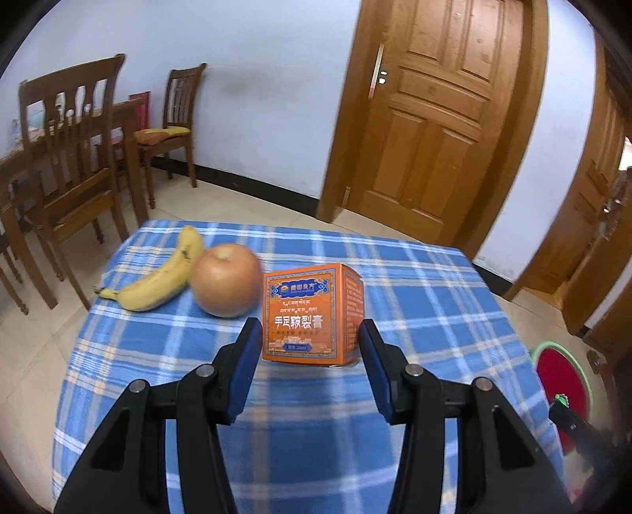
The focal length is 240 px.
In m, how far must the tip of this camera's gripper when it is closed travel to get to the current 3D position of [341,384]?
0.097

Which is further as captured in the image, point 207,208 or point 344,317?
point 207,208

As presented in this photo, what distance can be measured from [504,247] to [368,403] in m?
1.367

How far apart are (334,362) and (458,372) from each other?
0.674 feet

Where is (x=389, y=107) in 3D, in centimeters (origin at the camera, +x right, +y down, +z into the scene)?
(43.5, -88.6, 114.1)

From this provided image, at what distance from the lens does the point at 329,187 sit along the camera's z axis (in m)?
1.330

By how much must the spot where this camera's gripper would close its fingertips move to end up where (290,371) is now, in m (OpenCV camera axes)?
(-0.020, 0.059, 0.063)

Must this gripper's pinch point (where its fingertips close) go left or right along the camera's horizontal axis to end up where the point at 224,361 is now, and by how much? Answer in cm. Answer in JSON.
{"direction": "left", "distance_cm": 3.2}

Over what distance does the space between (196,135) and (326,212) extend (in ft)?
3.699

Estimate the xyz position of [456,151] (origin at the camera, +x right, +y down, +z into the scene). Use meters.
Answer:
(0.813, -0.624, 1.099)

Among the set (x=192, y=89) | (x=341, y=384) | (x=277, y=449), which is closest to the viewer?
(x=277, y=449)

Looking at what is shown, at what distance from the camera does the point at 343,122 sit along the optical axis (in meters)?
1.088

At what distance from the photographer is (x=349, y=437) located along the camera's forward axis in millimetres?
154

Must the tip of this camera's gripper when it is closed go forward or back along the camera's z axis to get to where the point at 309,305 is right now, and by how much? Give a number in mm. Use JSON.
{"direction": "back", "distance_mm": 25}

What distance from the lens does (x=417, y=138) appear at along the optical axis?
1175mm

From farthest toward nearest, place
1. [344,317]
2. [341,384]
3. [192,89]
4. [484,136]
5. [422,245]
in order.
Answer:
1. [192,89]
2. [484,136]
3. [422,245]
4. [341,384]
5. [344,317]

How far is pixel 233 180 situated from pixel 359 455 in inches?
67.01

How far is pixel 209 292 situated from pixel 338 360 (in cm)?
13.6

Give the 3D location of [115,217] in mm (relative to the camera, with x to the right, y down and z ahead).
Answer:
(-830, -187, 754)

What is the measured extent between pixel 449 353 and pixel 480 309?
11.8 cm

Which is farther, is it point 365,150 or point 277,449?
point 365,150

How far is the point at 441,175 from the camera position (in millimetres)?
1220

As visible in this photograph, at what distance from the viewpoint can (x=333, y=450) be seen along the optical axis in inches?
5.71

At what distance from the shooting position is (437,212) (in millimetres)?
1348

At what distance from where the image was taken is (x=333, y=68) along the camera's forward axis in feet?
3.053

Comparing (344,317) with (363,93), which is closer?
(344,317)

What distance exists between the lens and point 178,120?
1.292 meters
